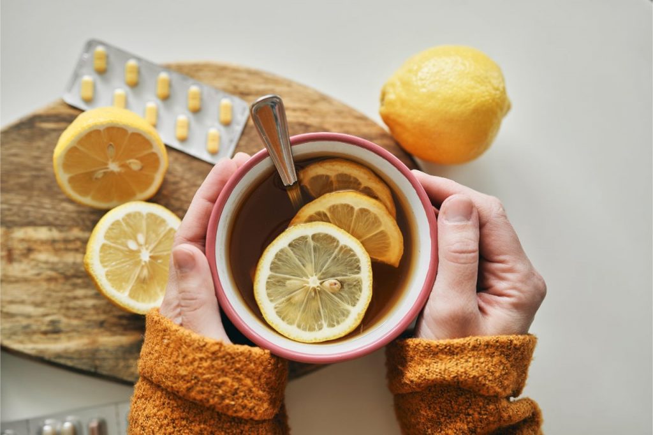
Of the orange knit sweater sleeve located at x=462, y=386 and the whole lemon, which sits deeper in the scene?
=> whole lemon
The lemon slice located at x=314, y=282 is how far from the camera (cm)? Number only.
=> 37
Estimate the distance between the camera and the blister pack of pills located at x=159, y=101. I need it in cm. Number only.
=> 44
Find the distance between the metal spoon and the camera. I need it in cm. Number only.
=> 34
Depth reading at the knitted cuff located at x=462, y=363 (cm)? Number only.
=> 34
